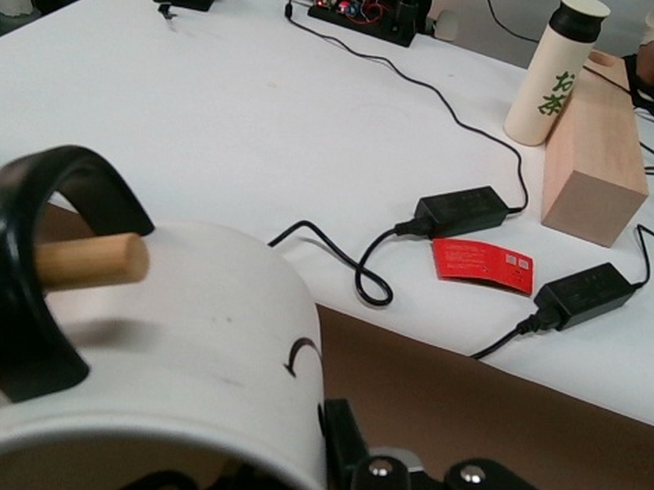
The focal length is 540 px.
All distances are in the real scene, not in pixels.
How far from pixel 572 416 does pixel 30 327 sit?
495mm

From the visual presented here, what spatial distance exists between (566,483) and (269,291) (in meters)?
0.398

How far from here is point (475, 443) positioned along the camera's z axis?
453mm

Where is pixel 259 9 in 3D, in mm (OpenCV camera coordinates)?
(-123, -428, 970)

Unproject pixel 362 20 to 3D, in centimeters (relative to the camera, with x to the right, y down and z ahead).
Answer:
(6.5, -41.3, 97.6)

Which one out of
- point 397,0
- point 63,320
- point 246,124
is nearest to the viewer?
point 63,320

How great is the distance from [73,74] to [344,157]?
38.1 cm

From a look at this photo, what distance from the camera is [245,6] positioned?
96.9cm

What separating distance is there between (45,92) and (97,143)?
0.124 meters

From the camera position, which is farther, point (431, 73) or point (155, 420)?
point (431, 73)

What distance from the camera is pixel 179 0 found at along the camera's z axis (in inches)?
35.74

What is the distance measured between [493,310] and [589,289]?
10.9 centimetres

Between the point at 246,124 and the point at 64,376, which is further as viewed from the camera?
the point at 246,124

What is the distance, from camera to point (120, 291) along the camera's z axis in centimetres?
14.2

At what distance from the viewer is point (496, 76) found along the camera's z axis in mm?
956

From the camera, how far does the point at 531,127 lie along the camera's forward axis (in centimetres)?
78.9

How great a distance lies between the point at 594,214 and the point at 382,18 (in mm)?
552

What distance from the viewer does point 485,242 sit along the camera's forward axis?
639 mm

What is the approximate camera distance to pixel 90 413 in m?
0.109

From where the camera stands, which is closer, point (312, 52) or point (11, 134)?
point (11, 134)

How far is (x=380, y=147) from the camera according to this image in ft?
2.420

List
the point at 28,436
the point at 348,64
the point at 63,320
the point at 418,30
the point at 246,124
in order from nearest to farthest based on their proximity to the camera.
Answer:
1. the point at 28,436
2. the point at 63,320
3. the point at 246,124
4. the point at 348,64
5. the point at 418,30

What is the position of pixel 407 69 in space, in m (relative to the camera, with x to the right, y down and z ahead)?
(0.138, -0.303, 0.912)
